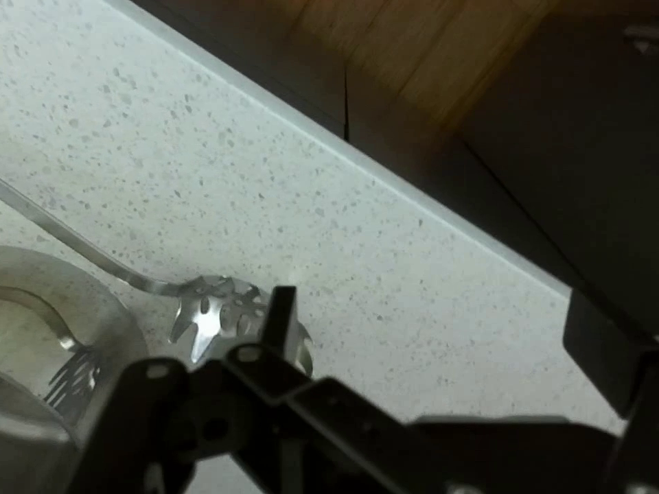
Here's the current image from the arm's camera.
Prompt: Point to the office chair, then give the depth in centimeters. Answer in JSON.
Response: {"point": null, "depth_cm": null}

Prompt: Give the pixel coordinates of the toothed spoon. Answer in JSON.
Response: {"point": [150, 283]}

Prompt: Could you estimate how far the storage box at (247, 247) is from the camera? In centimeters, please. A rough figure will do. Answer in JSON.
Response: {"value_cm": null}

